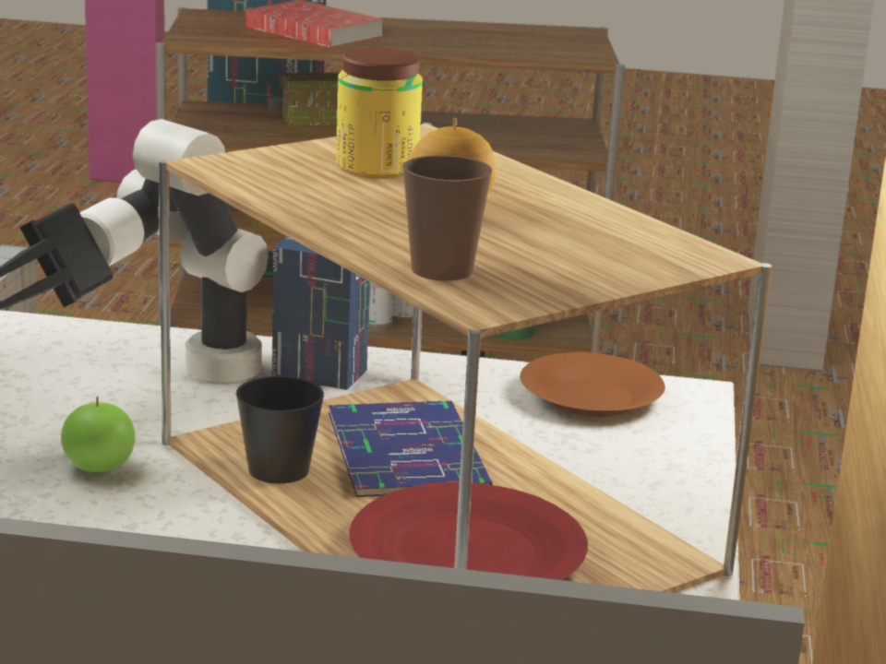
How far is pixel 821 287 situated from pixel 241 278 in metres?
2.042

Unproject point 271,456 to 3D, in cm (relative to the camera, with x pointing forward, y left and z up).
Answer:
(169.6, 16.2, -11.8)

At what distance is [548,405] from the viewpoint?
1929 mm

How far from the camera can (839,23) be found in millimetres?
3490

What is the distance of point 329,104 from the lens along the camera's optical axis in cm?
329.6

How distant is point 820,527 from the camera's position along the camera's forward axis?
3.104m

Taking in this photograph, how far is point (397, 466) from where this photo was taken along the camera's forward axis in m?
1.739

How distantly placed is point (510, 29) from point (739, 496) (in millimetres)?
1896

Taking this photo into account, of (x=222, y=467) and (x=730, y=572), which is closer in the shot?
(x=730, y=572)

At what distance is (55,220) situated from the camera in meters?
1.775

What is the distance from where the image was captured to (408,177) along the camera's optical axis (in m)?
1.399

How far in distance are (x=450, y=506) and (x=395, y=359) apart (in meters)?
0.390

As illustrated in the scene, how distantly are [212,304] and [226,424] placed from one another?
15.7 cm

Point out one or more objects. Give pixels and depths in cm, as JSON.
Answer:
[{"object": "plate", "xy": [592, 383], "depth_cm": 198.1}]

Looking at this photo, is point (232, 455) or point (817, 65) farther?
point (817, 65)

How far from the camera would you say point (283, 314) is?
1.933m

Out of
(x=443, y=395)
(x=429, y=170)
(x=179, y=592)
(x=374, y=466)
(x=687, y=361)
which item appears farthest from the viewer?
(x=687, y=361)

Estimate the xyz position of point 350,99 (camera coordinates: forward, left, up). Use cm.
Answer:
(164.5, 8.5, 21.4)
